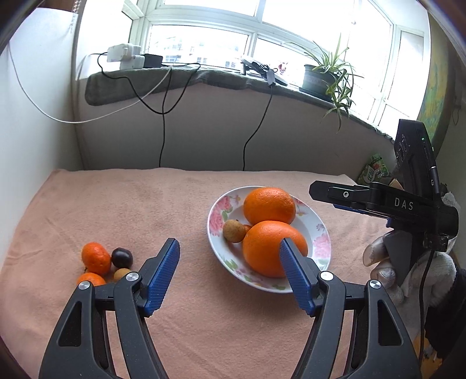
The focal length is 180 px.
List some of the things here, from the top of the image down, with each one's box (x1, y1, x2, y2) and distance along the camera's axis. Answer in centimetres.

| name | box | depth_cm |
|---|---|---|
| green potted plant | [289, 34, 359, 131] | 40.0 |
| black power adapter | [143, 54, 163, 68] | 33.8 |
| floral plate | [207, 186, 331, 293] | 25.9 |
| orange fruit | [243, 187, 296, 225] | 21.7 |
| brown longan fruit | [223, 220, 246, 243] | 20.7 |
| orange fruit | [242, 221, 308, 278] | 17.4 |
| orange fruit | [82, 242, 111, 275] | 14.3 |
| dark purple fruit | [111, 248, 133, 269] | 16.8 |
| brown longan fruit | [114, 268, 134, 281] | 15.2 |
| orange fruit | [76, 273, 106, 287] | 12.9 |

